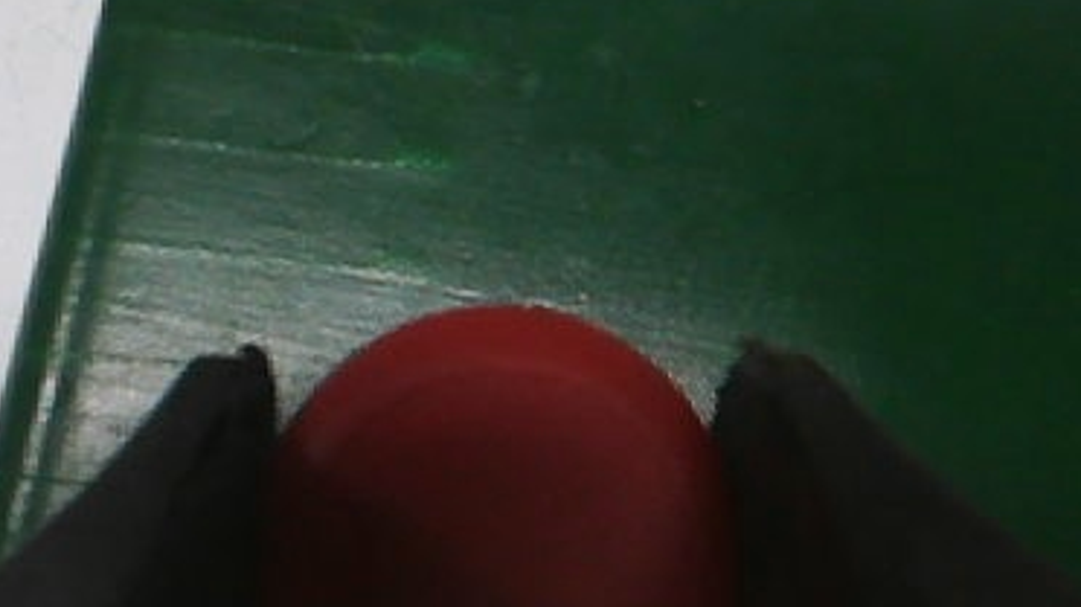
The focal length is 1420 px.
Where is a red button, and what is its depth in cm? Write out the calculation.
Position in the image: (498, 570)
Opposite edges: (265, 573), (733, 573)
Size in pixels = 733 − 265 = 468 px
Actual size ≈ 3.7 cm
Distance from the camera = focal length × actual size / size in pixels = 1420 × 3.7 / 468 = 11.2 cm
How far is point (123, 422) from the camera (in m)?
0.182
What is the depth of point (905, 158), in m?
0.197
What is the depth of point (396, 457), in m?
0.113
